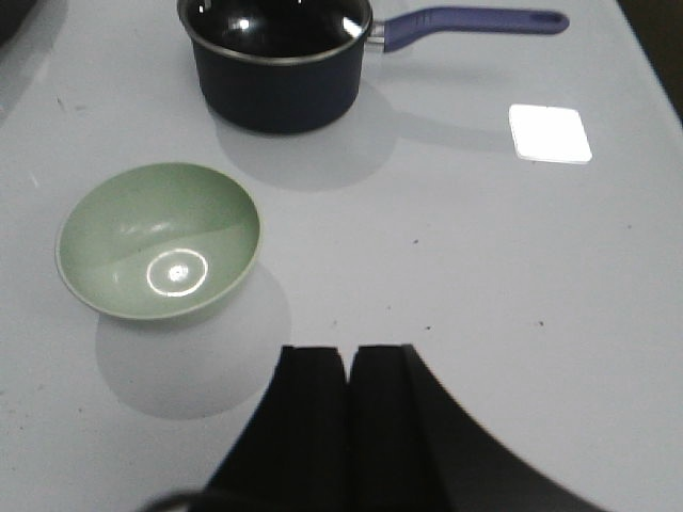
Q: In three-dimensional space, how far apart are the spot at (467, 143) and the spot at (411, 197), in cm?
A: 9.7 cm
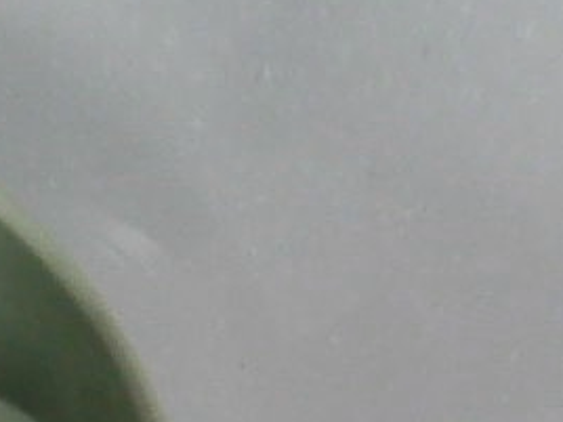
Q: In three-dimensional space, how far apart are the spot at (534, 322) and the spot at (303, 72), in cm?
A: 5.6 cm
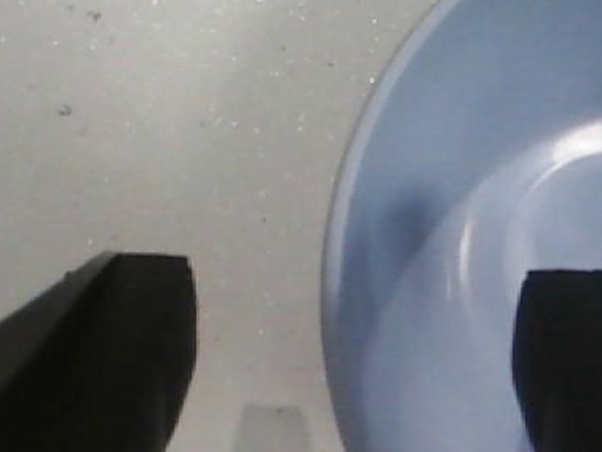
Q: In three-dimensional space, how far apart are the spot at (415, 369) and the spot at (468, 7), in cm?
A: 7.7 cm
